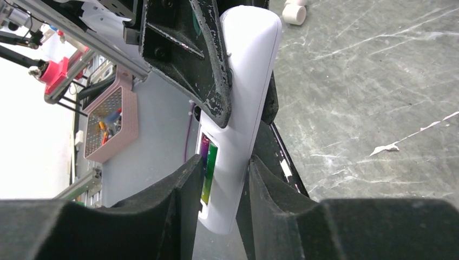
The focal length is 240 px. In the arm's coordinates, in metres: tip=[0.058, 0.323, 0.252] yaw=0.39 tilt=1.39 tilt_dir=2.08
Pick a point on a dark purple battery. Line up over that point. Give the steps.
Dark purple battery: pixel (204, 140)
Spot straight below the gripper: (224, 158)
Offset right in the image ≈ -0.007 m
Offset up in the image ≈ 0.009 m
Image right, in the arm's axes = (cos(yaw), sin(yaw)) = (cos(0.39), sin(0.39)) = (0.925, 0.380)
Image up, in the arm's axes = (-sin(yaw), cos(yaw)) = (-0.380, 0.925)
Move = offset right * image right + offset up * image up = -0.007 * (0.925, 0.380) + 0.009 * (-0.380, 0.925) = (-0.010, 0.006) m
Goal = tip + move = (0.058, 0.323) + (-0.010, 0.006) = (0.048, 0.329) m
Distance to move = sqrt((-0.010)^2 + 0.006^2) = 0.012 m
Lined up to begin with (within 0.02 m)? 0.012 < 0.02, so yes
